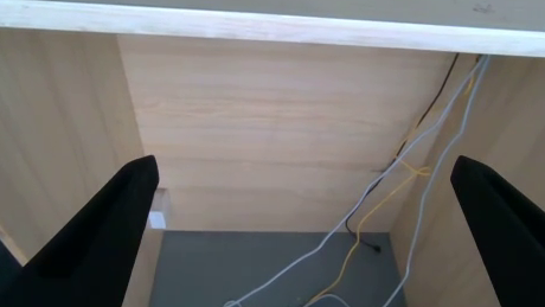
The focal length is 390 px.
Measure point column 210, row 200 to the counter at column 255, row 17, straight line. A rough figure will do.
Answer:
1.06 m.
Measure point column 402, row 249 to point column 344, row 127, straight line. A rough figure will do.
Answer:
0.48 m.
Measure point column 45, row 1 to point column 376, row 13, straight line. A rough figure will do.
Answer:
0.15 m.
Measure point column 357, row 30 to point column 301, row 187, straight line. A rough figure will do.
Answer:
1.01 m.
Looking from the camera, how much further away is point column 301, row 187 than point column 376, row 13? A rough figure will do.
Answer:
0.98 m.
